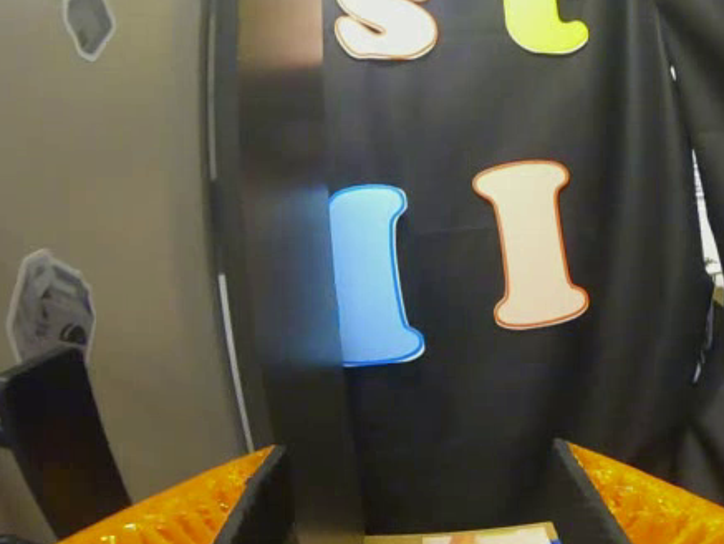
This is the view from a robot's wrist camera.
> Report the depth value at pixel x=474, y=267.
33.0 inches, roughly.
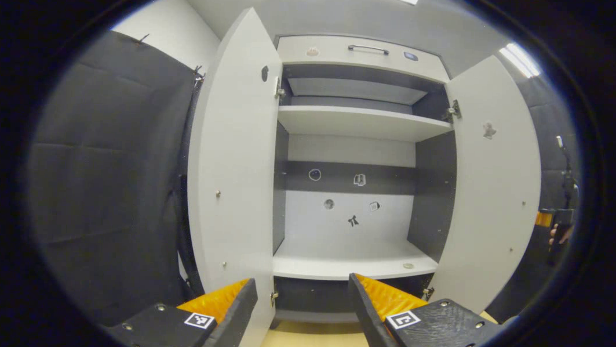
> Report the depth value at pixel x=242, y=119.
9.7 inches, roughly.
